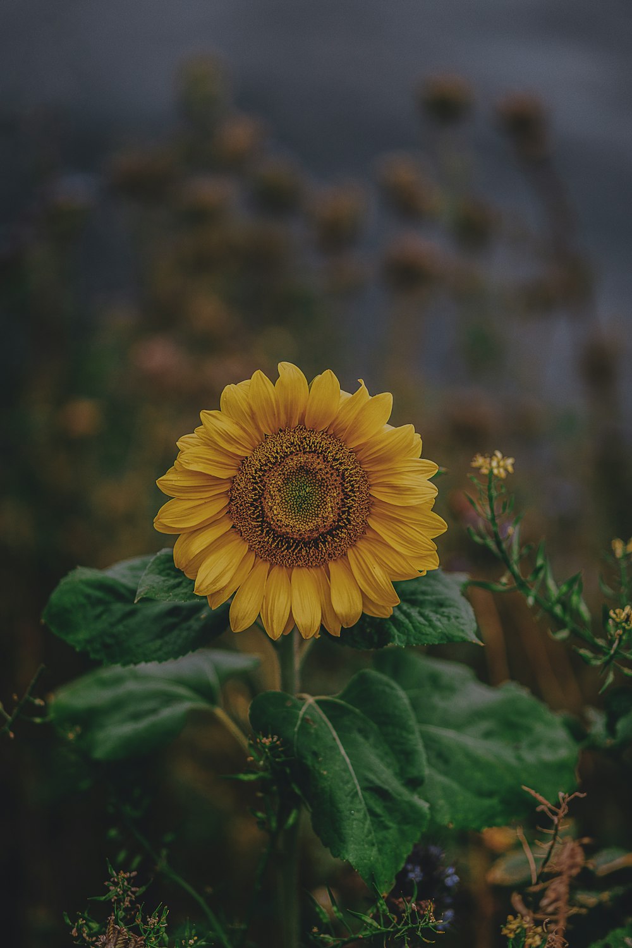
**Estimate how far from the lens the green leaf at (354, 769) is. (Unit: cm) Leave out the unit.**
51.3

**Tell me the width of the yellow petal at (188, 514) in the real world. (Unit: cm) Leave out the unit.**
1.5

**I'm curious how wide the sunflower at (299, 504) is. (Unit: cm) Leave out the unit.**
14.9

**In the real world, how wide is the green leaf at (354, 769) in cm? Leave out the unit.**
6.7

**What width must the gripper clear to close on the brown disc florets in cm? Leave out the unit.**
7.3

